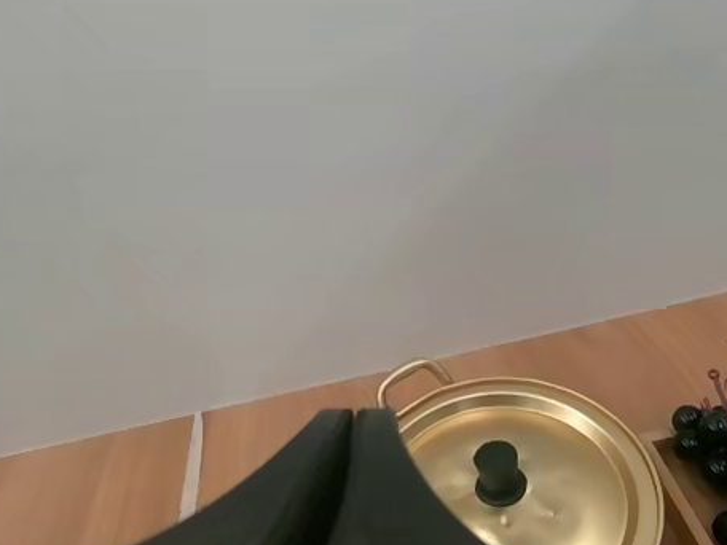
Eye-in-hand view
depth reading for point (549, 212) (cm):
48.1
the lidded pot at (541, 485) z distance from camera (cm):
33.0
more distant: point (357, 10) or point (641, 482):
point (357, 10)
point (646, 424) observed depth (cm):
44.1
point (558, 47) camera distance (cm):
41.1
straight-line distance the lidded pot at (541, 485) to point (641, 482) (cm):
5.4
